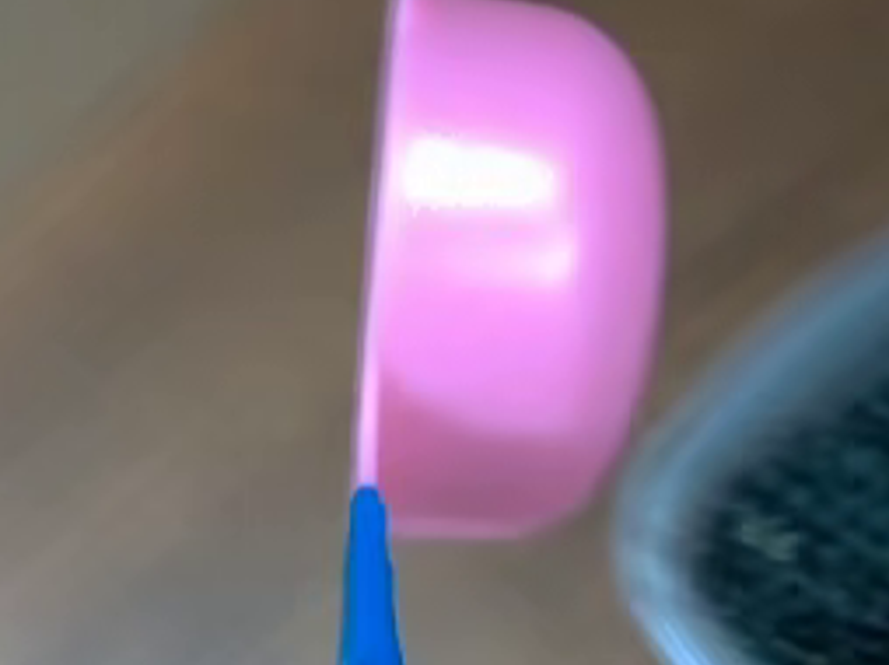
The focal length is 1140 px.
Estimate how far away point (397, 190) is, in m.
0.126
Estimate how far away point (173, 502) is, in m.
0.443
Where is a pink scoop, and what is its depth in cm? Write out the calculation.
Pixel: (519, 145)
Endpoints: (493, 537), (535, 3)
Size in pixels = √((535 - 493)² + (537 - 3)²) = 536 px
Real size ≈ 6.5 cm
Distance = focal length · real size / size in pixels = 1140 · 6.5 / 536 = 13.8 cm
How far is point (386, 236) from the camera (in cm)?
12.6
